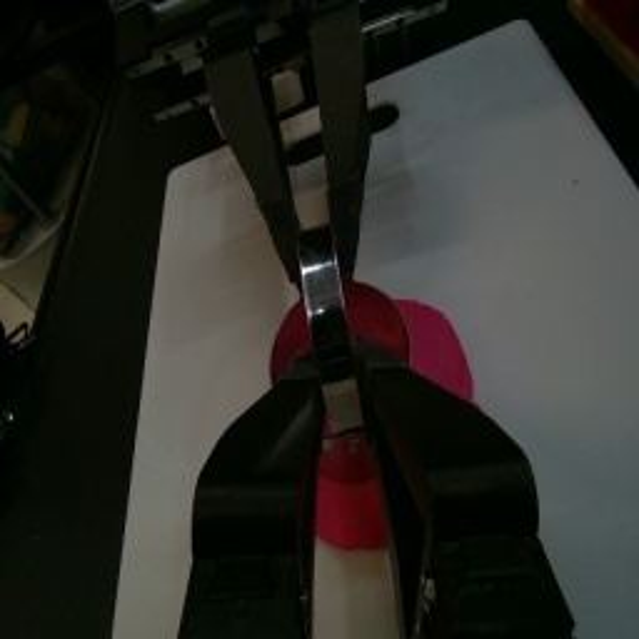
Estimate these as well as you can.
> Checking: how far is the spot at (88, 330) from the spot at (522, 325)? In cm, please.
~26.5 centimeters
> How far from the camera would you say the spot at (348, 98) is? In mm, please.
~160 millimeters
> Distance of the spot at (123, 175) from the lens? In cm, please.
~33.2 centimeters
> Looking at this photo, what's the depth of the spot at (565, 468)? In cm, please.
~15.0 centimeters
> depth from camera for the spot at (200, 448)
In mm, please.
~201 millimeters
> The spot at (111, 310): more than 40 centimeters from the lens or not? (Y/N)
N
